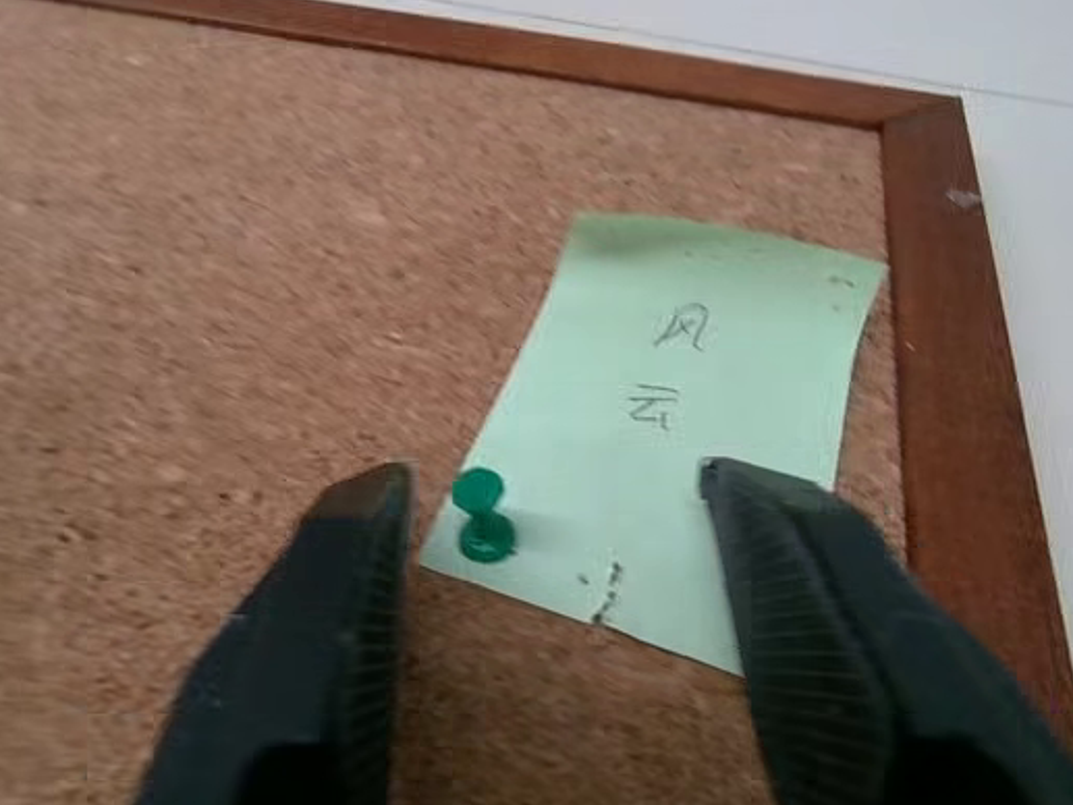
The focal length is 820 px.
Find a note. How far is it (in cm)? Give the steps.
Location: (685, 341)
Edges: (514, 367), (833, 478)
Span in the image = sqrt((833 - 514)^2 + (478 - 367)^2) = 338 px
Physical span: about 5.0 cm
Depth = focal length * physical span / span in the image = 820 * 5.0 / 338 = 12.1 cm
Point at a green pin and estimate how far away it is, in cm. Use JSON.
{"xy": [478, 488], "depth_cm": 10.1}
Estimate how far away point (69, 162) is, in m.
0.163
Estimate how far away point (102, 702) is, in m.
0.094
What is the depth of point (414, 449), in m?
0.119
